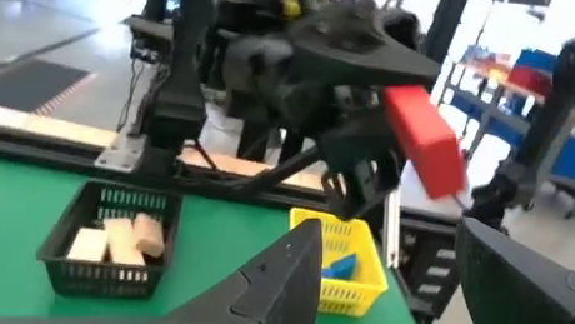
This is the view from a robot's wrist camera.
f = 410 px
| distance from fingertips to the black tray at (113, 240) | 0.438 m |
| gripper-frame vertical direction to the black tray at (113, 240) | down |
